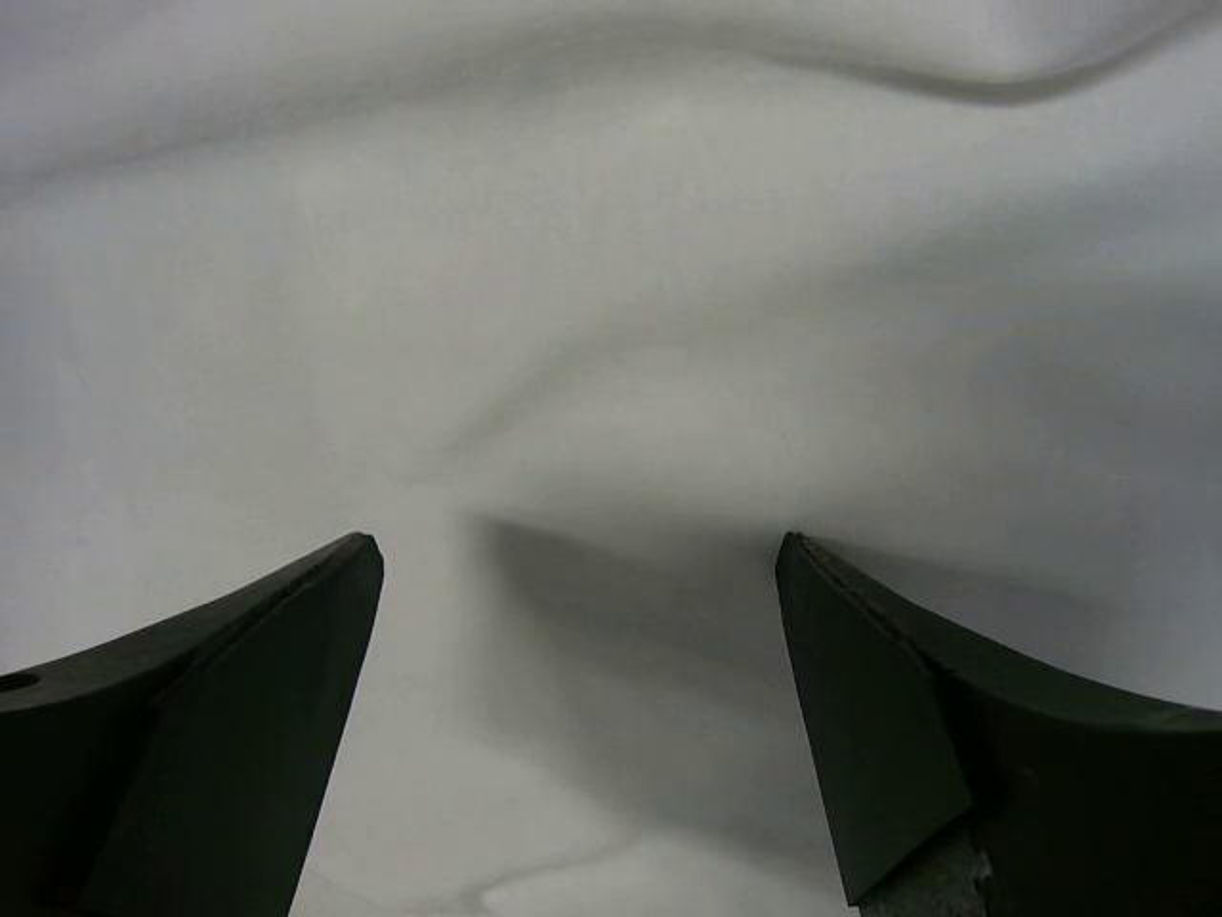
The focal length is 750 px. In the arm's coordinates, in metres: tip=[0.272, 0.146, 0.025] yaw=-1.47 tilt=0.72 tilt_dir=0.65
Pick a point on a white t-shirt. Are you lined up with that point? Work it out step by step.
White t-shirt: at (569, 297)
Going straight down, the gripper lands at: (610, 529)
Error right in the image ≈ -0.009 m
Error up in the image ≈ 0.049 m
Image right, in the arm's axes = (cos(yaw), sin(yaw)) = (cos(-1.47), sin(-1.47)) = (0.101, -0.995)
Image up, in the arm's axes = (-sin(yaw), cos(yaw)) = (0.995, 0.101)
Move = error right * image right + error up * image up = -0.009 * (0.101, -0.995) + 0.049 * (0.995, 0.101) = (0.048, 0.014) m
Target = tip + move = (0.272, 0.146) + (0.048, 0.014) = (0.320, 0.160) m
Length of the move = sqrt(0.048^2 + 0.014^2) = 0.050 m
Lined up (within 0.02 m)? 0.050 >= 0.02, so no
